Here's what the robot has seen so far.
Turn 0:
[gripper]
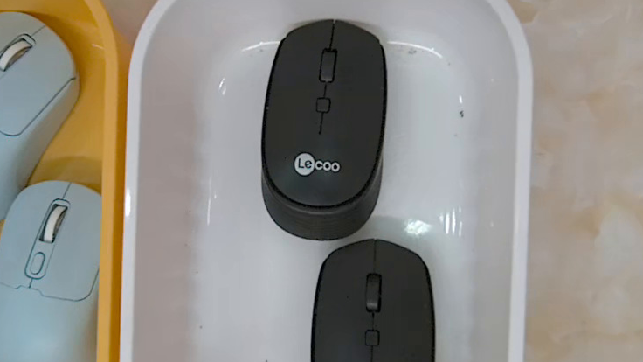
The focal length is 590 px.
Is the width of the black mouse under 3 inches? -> yep
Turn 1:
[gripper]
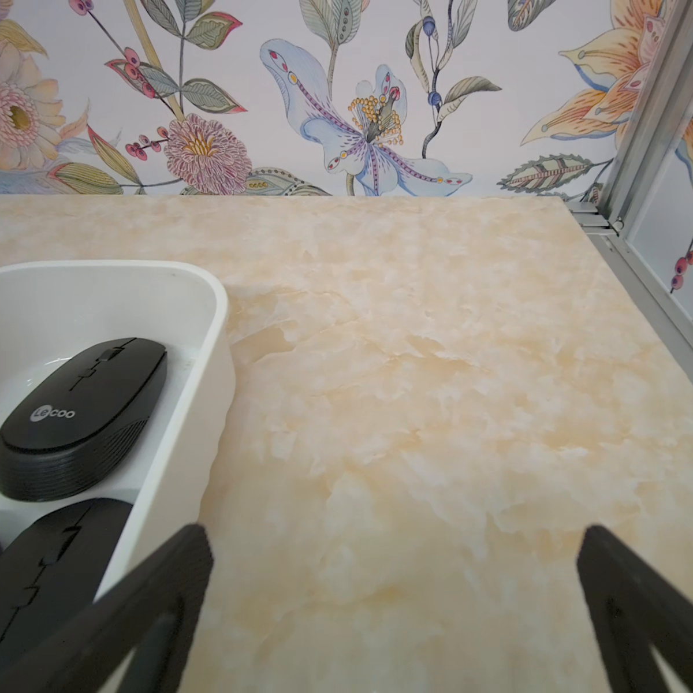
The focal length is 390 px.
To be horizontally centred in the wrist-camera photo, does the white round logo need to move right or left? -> right
